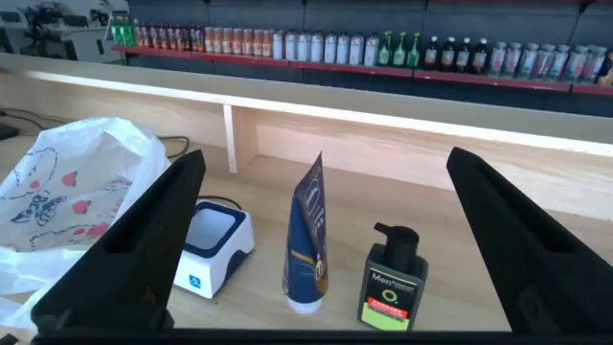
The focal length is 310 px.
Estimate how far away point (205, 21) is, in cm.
253.8
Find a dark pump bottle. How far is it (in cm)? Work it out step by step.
Position in the image: (395, 268)
Edges: (363, 272), (424, 283)
Size in pixels = sqrt((424 - 363)^2 + (283 - 272)^2) = 62 px
Physical size: about 6.3 cm
Depth = focal length * physical size / size in pixels = 310 * 6.3 / 62 = 31.5 cm
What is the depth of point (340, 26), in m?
2.206
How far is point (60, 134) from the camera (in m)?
0.492
